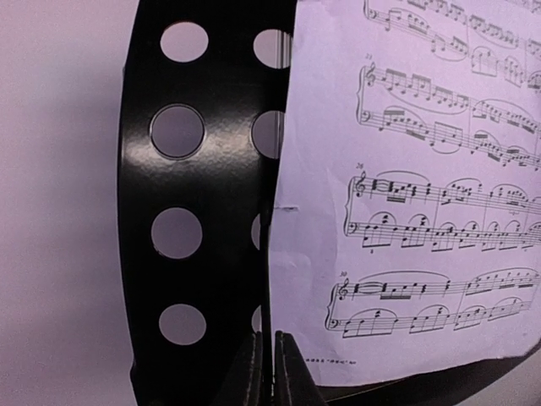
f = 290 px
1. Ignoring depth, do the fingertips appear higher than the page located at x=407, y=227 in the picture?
no
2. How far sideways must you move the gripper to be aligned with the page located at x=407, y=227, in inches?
right by 2.6 in
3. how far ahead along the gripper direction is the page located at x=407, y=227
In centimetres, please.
4.7 cm
